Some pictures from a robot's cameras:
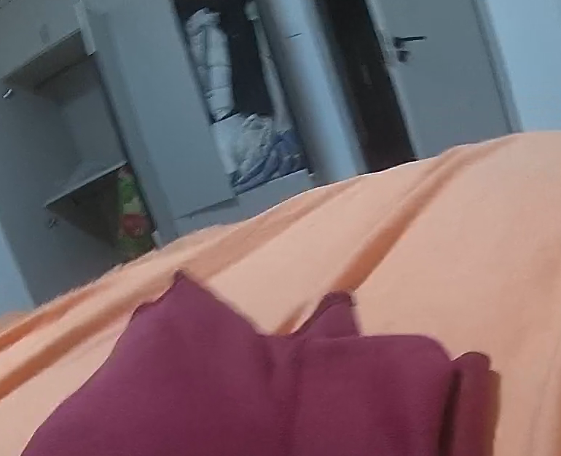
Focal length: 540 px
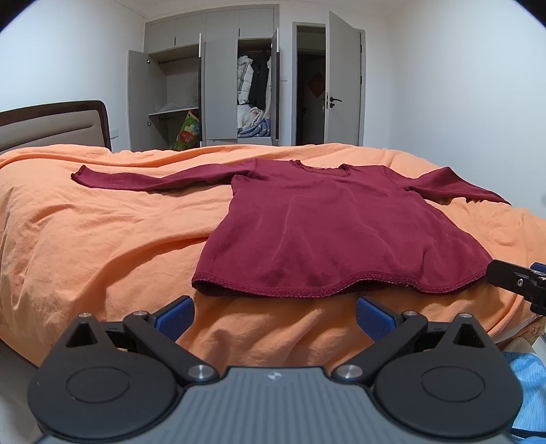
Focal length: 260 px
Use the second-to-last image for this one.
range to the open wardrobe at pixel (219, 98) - 2.95 m.
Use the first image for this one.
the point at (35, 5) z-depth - 2.92 m.
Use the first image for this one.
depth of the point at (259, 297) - 0.51 m.
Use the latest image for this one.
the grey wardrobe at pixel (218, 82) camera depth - 2.55 m.
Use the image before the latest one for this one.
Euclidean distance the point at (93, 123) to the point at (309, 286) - 3.52 m.
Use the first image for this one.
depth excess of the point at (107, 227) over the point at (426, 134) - 1.49 m.
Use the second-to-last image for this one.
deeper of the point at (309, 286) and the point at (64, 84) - The point at (64, 84).
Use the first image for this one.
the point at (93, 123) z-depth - 3.64 m.
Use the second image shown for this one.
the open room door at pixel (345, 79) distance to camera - 2.26 m.
